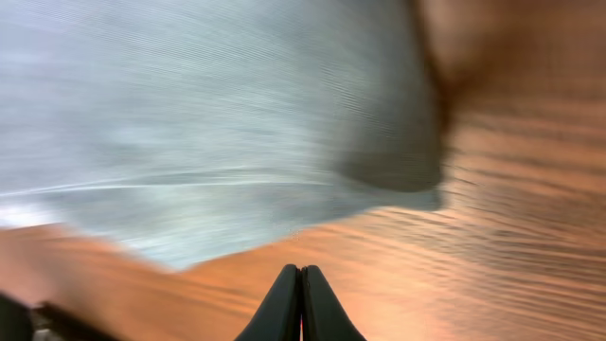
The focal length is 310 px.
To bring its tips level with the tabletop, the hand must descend five centimetres.
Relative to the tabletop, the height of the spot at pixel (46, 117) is zero centimetres.
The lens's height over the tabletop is ten centimetres.
